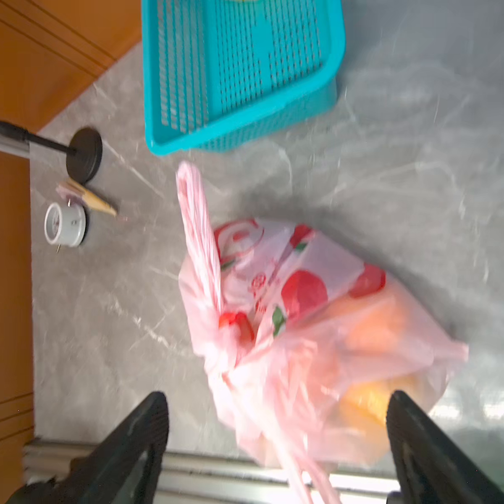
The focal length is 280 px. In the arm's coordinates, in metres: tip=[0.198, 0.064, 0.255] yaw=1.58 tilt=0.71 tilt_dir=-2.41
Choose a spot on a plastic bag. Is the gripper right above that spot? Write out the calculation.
Plastic bag: pixel (312, 334)
Going straight down, the gripper lands at: (372, 314)
Error right in the picture ≈ -0.039 m
Error up in the picture ≈ -0.013 m
Picture right, in the arm's axes = (cos(yaw), sin(yaw)) = (cos(1.58), sin(1.58)) = (-0.009, 1.000)
Picture up, in the arm's axes = (-sin(yaw), cos(yaw)) = (-1.000, -0.009)
Move = error right * picture right + error up * picture up = -0.039 * (-0.009, 1.000) + (-0.013) * (-1.000, -0.009) = (0.013, -0.039) m
Target = tip + move = (0.198, 0.064) + (0.013, -0.039) = (0.211, 0.025) m
Distance to move = sqrt(0.013^2 + (-0.039)^2) = 0.041 m
Lined up (within 0.02 m)? 0.041 >= 0.02, so no
